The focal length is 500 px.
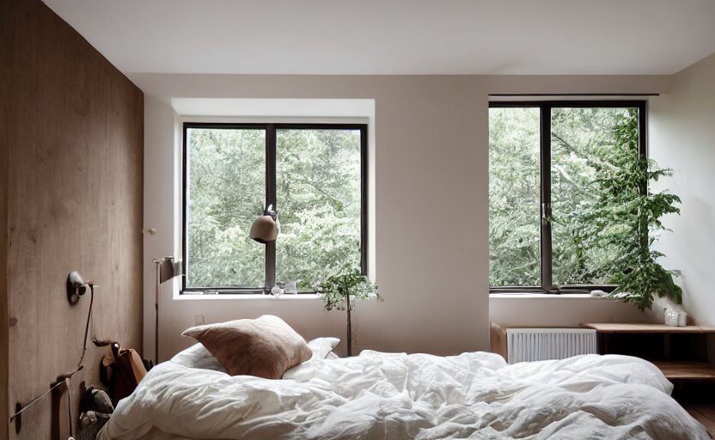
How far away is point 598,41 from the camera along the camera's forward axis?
332 cm

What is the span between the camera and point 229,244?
438 cm

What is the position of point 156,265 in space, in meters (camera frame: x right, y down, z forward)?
(-1.50, 0.34, 3.74)

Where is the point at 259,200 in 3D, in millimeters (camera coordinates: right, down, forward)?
(-858, -170, 4414)

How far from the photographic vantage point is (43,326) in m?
2.49

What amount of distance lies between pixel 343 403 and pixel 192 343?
2078 mm

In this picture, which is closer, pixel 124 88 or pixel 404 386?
pixel 404 386

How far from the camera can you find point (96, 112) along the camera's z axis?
3131 millimetres

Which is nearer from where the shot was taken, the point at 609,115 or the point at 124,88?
the point at 124,88

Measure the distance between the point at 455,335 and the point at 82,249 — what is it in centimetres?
270

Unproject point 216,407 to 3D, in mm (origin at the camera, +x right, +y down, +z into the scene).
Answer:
(-580, 775, 2072)

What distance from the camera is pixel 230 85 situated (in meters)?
3.92

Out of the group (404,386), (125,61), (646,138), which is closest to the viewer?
(404,386)

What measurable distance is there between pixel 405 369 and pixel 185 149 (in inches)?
110

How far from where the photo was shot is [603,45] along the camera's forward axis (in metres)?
3.39

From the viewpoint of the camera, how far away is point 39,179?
248cm

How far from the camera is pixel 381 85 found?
3.99m

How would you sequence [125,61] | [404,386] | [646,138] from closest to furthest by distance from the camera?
[404,386] < [125,61] < [646,138]

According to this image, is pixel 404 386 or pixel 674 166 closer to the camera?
pixel 404 386

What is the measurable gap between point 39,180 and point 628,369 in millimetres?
3087

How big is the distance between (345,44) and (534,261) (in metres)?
2.45

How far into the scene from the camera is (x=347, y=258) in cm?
445

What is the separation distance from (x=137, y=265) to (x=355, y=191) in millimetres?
1894
